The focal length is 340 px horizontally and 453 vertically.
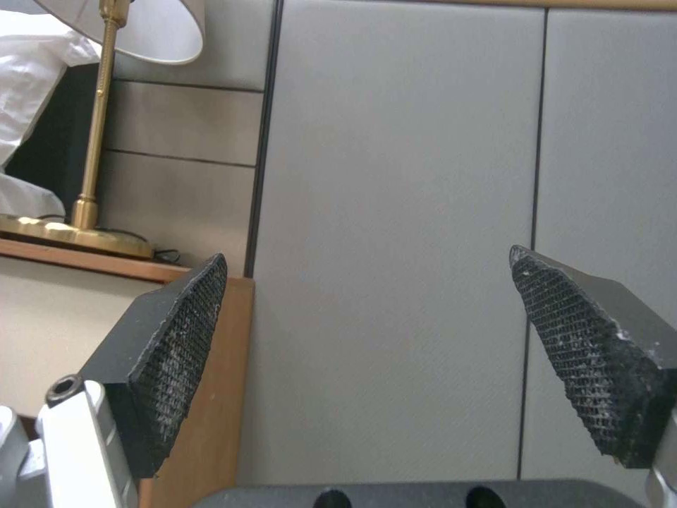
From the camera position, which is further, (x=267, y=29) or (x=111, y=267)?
(x=267, y=29)

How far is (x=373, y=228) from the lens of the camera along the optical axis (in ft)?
2.220

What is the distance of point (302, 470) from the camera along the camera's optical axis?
66.1 cm

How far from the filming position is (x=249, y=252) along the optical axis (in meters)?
0.704

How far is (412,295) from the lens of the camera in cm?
65.8

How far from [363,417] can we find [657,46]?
75.6 cm

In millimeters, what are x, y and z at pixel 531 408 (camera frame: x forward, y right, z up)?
(618, 346, -210)

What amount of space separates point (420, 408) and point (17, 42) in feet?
2.977

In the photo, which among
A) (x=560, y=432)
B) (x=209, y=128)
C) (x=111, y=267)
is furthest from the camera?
(x=209, y=128)

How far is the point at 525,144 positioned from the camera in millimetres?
651

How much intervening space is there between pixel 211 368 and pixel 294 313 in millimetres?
191

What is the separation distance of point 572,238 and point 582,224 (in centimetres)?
2.8

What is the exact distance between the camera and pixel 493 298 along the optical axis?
2.097 ft

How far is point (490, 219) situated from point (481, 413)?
27.3 centimetres

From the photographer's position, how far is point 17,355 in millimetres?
419

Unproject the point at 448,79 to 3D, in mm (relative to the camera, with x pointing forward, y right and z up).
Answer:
(678, 214, 261)

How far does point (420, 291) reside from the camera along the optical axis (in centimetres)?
65.7

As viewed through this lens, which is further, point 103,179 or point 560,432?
point 103,179

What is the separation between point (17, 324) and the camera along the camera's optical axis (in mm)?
423

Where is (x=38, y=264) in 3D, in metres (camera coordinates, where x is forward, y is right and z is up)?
(0.432, -0.386, -0.010)

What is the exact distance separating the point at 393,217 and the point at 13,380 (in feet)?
1.946

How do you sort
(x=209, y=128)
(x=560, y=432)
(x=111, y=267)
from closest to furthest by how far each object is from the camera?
(x=111, y=267)
(x=560, y=432)
(x=209, y=128)

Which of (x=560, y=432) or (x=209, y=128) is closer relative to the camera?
(x=560, y=432)
